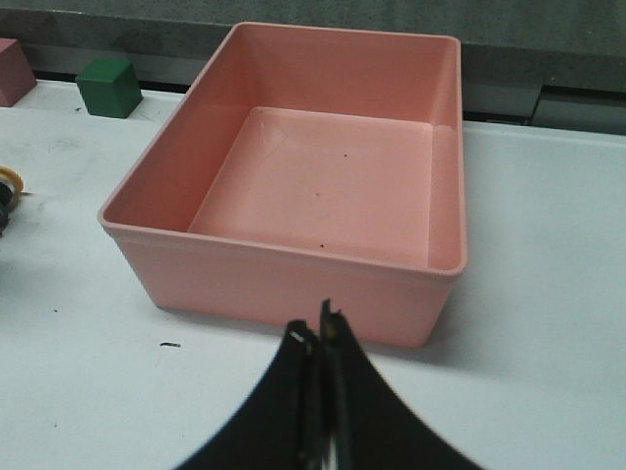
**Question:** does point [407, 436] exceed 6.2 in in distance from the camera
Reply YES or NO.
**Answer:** NO.

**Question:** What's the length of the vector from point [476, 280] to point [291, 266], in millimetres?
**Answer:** They're about 182 mm apart.

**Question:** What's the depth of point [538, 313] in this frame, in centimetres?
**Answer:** Approximately 38.9 cm.

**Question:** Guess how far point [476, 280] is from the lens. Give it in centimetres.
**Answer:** The depth is 41.2 cm.

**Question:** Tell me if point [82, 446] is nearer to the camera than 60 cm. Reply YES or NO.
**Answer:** YES.

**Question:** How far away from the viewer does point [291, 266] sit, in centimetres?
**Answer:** Close to 31.2 cm.

